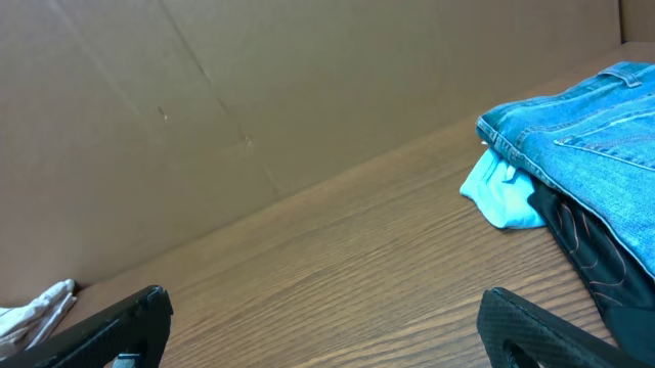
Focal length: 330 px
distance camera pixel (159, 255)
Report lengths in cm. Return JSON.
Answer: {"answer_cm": 69.2}
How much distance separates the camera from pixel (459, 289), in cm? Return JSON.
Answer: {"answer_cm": 29.9}
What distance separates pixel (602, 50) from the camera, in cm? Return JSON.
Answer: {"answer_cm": 57.4}
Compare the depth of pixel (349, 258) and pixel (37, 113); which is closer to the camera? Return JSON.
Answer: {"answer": "pixel (349, 258)"}
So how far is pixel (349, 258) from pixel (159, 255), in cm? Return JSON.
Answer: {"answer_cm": 47.6}
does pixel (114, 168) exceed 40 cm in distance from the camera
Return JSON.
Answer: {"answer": true}
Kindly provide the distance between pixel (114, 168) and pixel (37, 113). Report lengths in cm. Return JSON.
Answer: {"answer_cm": 14.3}
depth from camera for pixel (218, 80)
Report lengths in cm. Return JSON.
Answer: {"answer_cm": 55.3}
